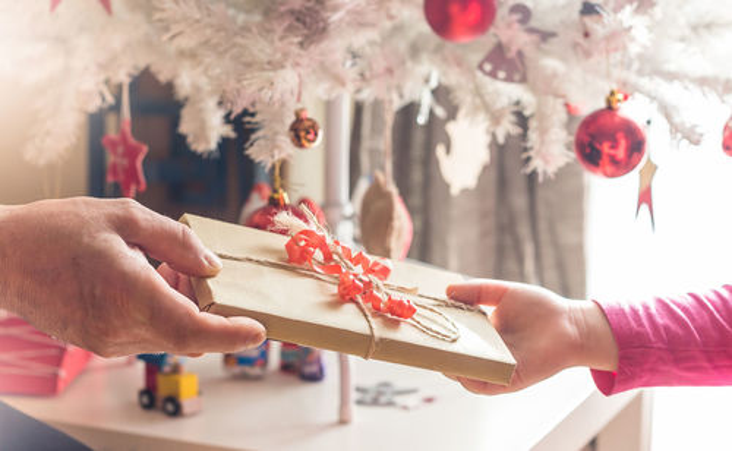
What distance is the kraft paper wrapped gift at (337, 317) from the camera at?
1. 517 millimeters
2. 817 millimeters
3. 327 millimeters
2
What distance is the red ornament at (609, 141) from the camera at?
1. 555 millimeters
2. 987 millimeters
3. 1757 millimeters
2
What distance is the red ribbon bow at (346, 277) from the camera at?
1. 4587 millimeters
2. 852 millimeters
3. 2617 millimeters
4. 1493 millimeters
2
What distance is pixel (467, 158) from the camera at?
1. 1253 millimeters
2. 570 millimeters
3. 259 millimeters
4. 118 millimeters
1
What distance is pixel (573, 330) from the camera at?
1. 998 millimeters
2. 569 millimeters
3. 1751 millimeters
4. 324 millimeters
1
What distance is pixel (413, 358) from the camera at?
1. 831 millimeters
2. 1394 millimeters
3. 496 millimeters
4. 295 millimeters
1
